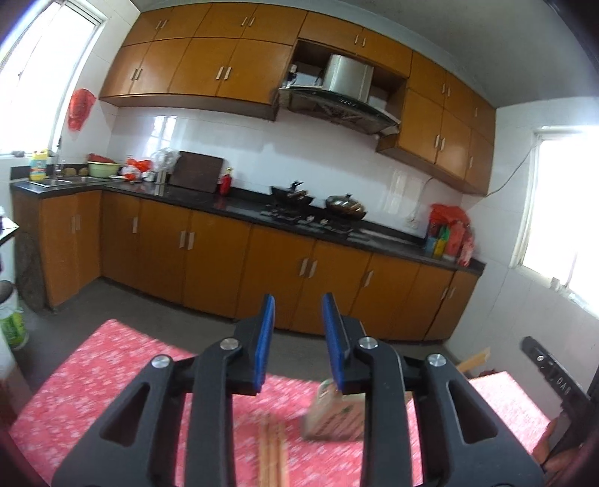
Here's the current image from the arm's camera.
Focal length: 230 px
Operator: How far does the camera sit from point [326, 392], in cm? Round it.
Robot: Around 25cm.
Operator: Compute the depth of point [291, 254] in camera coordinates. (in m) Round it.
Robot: Somewhere near 1.38m.
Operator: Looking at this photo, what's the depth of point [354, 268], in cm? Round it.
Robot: 144cm, roughly.
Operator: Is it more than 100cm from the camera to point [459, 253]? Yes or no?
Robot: yes
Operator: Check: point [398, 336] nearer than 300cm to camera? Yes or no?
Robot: yes
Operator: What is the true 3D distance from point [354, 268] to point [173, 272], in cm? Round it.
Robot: Looks like 118cm.
